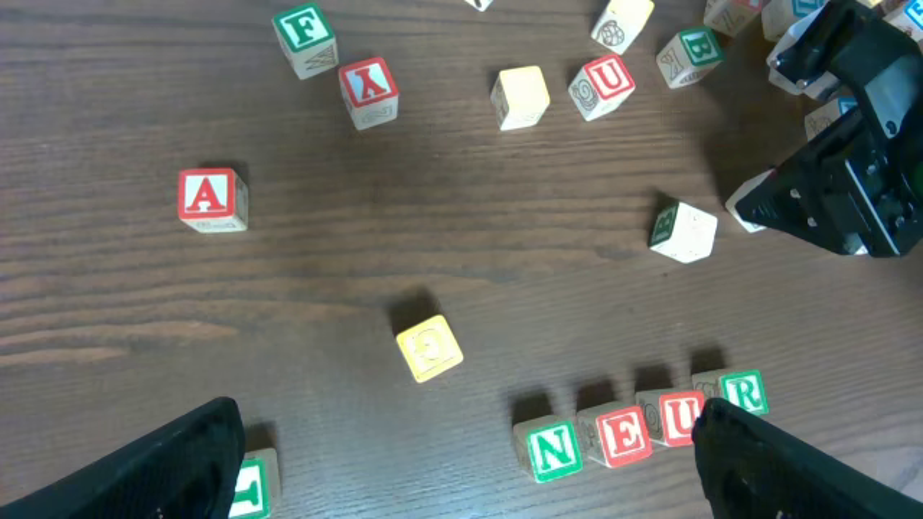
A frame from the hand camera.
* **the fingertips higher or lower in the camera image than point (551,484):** Higher
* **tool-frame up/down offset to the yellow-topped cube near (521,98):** Up: 0.031 meters
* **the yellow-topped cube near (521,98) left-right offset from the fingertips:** Right: 0.037 meters
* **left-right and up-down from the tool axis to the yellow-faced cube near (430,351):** Left: 0.019 meters / down: 0.093 meters
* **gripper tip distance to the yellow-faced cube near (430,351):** 0.176 meters
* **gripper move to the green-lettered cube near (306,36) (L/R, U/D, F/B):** Left: 0.100 meters / up: 0.069 meters / forward: 0.255 meters
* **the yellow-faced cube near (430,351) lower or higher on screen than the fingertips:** Higher
